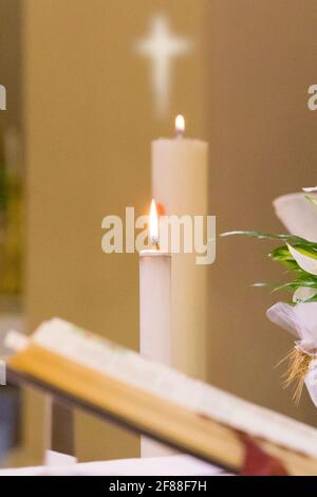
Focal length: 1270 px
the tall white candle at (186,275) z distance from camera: 1.8 metres.
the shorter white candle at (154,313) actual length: 0.3 metres.
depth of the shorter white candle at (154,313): 1.5 metres.
